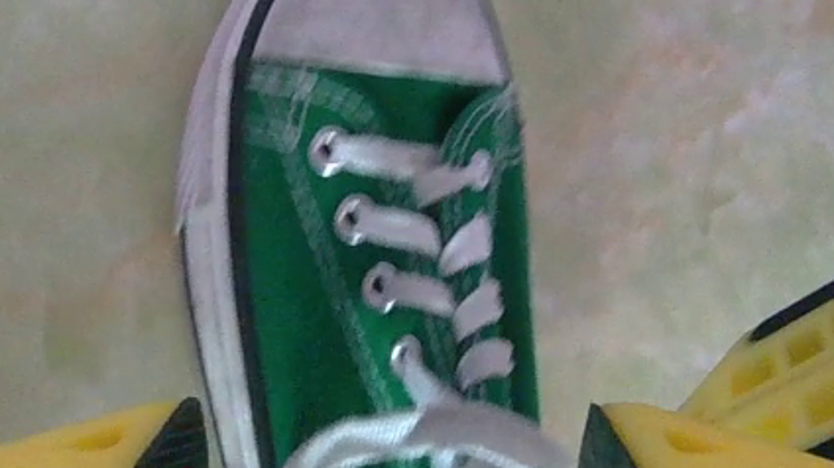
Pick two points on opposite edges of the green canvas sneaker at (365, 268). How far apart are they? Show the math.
Real size: about 8.6 cm
Edge pixels: (188, 280), (527, 259)
Apparent size = sqrt((527 - 188)^2 + (280 - 259)^2) = 340 px
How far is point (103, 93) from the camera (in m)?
0.194
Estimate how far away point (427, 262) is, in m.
0.172
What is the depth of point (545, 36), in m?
0.277
